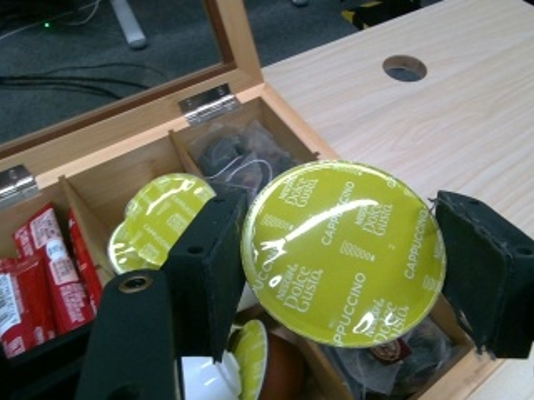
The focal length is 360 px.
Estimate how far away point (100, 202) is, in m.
0.244
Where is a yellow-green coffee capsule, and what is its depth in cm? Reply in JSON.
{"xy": [342, 252], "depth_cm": 8.0}
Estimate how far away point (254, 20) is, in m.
1.654
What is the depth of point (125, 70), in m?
1.431
